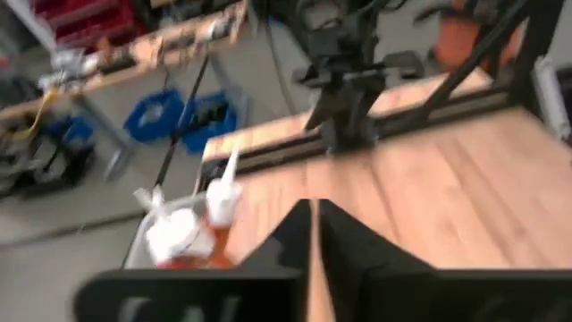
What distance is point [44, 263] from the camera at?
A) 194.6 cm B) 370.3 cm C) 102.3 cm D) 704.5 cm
A
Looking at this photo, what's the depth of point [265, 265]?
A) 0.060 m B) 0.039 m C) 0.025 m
A
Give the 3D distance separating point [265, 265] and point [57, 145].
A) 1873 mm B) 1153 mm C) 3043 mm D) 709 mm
C
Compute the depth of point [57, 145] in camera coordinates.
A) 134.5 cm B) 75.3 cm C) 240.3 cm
C
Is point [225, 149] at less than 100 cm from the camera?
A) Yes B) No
A
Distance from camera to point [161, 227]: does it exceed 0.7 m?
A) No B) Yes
A
